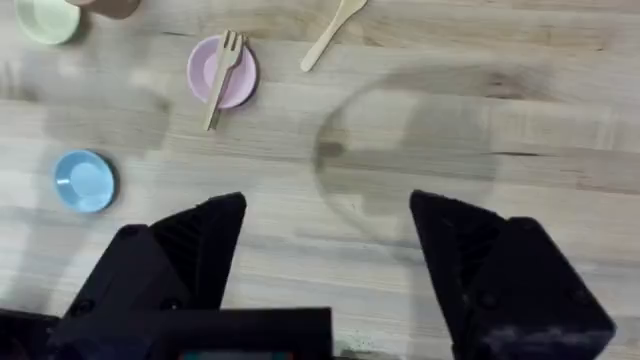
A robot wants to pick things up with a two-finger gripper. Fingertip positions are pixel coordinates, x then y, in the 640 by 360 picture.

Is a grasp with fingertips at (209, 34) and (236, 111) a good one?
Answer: Yes

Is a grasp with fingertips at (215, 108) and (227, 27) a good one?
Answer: No

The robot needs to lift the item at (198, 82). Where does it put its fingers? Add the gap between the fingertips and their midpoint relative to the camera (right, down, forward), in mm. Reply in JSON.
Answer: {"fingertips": [[206, 35], [239, 111]], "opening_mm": 90, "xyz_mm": [-115, -115, 415]}

